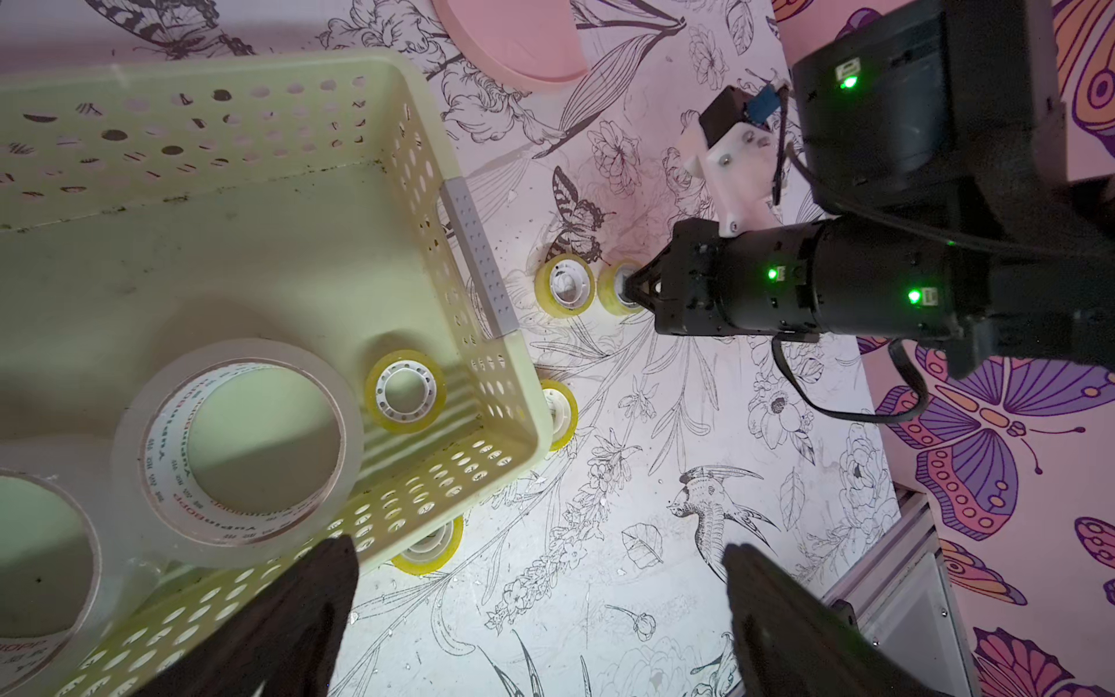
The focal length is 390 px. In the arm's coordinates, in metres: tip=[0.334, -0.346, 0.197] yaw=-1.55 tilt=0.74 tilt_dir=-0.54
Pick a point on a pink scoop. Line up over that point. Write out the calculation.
Pink scoop: at (517, 37)
Where the gripper would land: (425, 466)
Error right in the picture: about 0.062 m
Error up in the picture: about 0.309 m
Picture right, in the arm's axes = (cos(yaw), sin(yaw)) = (cos(-1.55), sin(-1.55)) = (0.021, -1.000)
Picture up, in the arm's axes = (-sin(yaw), cos(yaw)) = (1.000, 0.021)
Move = error right * picture right + error up * picture up = 0.062 * (0.021, -1.000) + 0.309 * (1.000, 0.021) = (0.310, -0.056) m
Target = tip + move = (0.334, -0.346) + (0.310, -0.056) = (0.644, -0.402) m
Length of the move = sqrt(0.310^2 + (-0.056)^2) = 0.315 m
Lined up to begin with (within 0.02 m)? 0.315 >= 0.02, so no
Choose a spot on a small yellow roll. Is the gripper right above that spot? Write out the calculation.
Small yellow roll: at (563, 281)
Where the gripper would land: (425, 466)
Error right in the picture: about 0.108 m
Error up in the picture: about 0.127 m
Picture right, in the arm's axes = (cos(yaw), sin(yaw)) = (cos(-1.55), sin(-1.55)) = (0.021, -1.000)
Picture up, in the arm's axes = (-sin(yaw), cos(yaw)) = (1.000, 0.021)
Move = error right * picture right + error up * picture up = 0.108 * (0.021, -1.000) + 0.127 * (1.000, 0.021) = (0.129, -0.105) m
Target = tip + move = (0.334, -0.346) + (0.129, -0.105) = (0.463, -0.451) m
Length of the move = sqrt(0.129^2 + (-0.105)^2) = 0.166 m
Lined up (within 0.02 m)? 0.166 >= 0.02, so no
